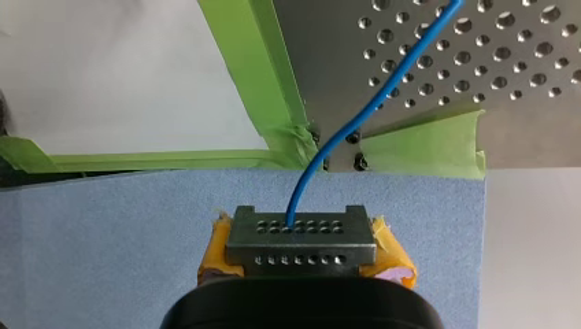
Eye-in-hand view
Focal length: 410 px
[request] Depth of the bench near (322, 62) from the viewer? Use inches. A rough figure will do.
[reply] 10 inches
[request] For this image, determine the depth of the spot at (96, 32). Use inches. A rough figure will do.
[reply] 11 inches
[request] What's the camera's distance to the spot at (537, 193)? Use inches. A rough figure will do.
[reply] 14 inches
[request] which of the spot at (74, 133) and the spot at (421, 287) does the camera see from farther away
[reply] the spot at (421, 287)
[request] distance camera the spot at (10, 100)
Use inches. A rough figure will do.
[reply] 14 inches
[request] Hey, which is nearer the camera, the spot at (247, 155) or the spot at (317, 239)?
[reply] the spot at (317, 239)
